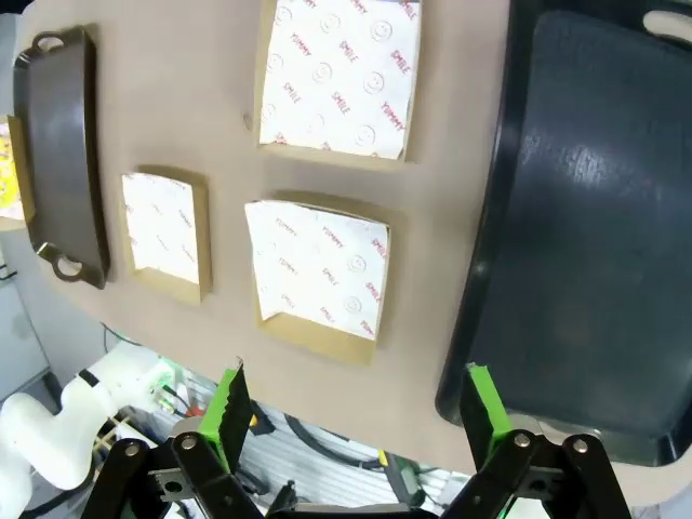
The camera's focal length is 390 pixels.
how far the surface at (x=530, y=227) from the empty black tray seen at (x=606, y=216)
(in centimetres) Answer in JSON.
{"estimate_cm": 6.2}
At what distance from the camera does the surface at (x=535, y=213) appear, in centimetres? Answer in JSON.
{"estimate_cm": 27.4}
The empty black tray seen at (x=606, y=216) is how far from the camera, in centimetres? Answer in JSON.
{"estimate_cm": 25.3}
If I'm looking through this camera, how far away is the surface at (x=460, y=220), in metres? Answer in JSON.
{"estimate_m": 0.303}
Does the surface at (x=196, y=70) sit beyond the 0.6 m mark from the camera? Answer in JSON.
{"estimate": false}
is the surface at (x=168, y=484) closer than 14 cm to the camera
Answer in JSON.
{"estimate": true}
